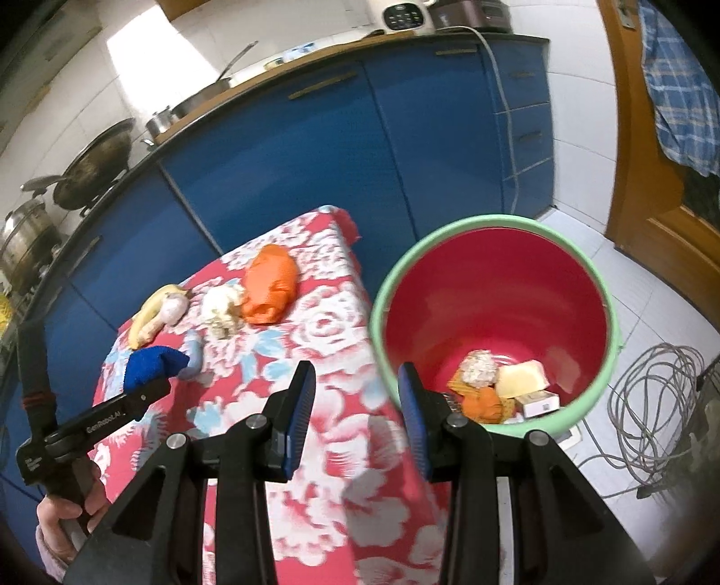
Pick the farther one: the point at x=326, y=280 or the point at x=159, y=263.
the point at x=159, y=263
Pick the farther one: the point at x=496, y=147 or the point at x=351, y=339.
the point at x=496, y=147
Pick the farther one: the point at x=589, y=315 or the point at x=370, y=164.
the point at x=370, y=164
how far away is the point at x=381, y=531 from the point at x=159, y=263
approx. 64.0 cm
